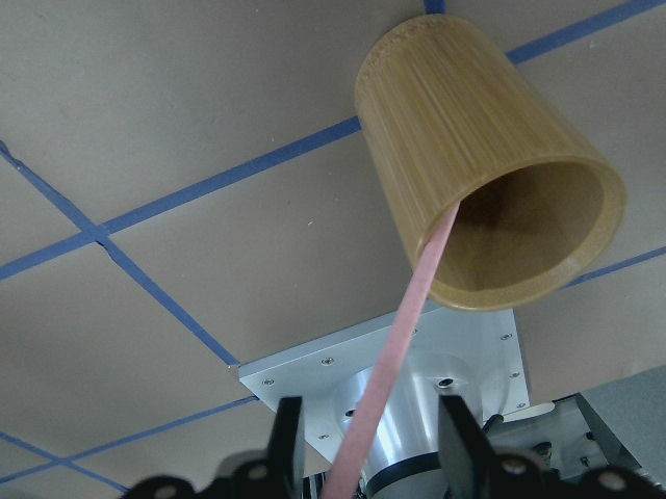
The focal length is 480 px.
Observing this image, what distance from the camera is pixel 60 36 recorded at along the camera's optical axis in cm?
22.7

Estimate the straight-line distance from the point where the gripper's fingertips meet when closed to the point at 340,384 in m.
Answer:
0.323

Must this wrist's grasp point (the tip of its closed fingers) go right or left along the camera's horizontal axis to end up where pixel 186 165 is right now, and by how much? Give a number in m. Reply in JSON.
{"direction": "left", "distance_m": 0.100}

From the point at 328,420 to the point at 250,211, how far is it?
0.298 metres

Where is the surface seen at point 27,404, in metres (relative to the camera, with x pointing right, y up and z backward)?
(-0.279, -0.141, -0.437)

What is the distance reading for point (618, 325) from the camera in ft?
1.644

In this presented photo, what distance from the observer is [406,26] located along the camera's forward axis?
0.245 m

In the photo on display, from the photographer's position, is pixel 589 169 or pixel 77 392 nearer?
pixel 589 169

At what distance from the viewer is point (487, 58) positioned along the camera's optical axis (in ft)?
0.696

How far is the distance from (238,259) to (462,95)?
0.684 ft

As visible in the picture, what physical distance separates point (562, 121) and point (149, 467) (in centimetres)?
57.2

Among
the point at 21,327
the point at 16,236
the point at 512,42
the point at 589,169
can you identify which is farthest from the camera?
the point at 21,327

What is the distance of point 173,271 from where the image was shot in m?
0.347

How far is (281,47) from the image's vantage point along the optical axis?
9.73 inches

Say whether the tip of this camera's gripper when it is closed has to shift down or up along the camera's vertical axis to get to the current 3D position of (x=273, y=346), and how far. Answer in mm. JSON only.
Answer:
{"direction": "down", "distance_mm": 29}

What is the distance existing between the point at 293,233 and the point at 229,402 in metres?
0.236

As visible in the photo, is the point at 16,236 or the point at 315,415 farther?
the point at 315,415

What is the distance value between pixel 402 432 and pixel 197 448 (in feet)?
0.849

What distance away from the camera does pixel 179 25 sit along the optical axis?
0.761ft

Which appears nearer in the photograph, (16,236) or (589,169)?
(589,169)

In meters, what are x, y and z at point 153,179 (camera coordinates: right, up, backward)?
(-0.109, 0.042, -0.290)

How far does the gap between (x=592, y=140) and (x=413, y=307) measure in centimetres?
23.6

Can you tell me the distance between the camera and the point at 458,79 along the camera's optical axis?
202 mm

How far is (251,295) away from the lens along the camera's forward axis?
0.379 meters

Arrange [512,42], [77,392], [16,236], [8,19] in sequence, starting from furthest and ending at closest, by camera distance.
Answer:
[77,392] > [16,236] > [512,42] > [8,19]

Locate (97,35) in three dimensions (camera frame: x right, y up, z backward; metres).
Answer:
(-0.113, 0.102, -0.229)

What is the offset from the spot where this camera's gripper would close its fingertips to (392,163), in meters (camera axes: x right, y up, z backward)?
(0.013, 0.094, -0.046)
